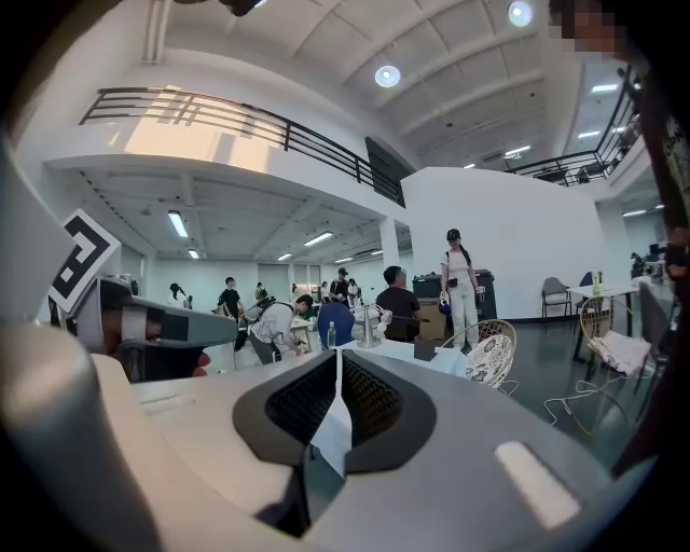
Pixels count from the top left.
In this image, the depth of pixel 388,142 is roughly 12.1 feet.
Going straight from pixel 326,152 to pixel 388,142 covers 8.1 feet.
Between pixel 418,139 and pixel 413,206, the distance is 9.9 feet.
The distance from the camera to pixel 418,139 is 13.7 feet.
The picture puts pixel 250,206 at a depth of 8.7 feet.
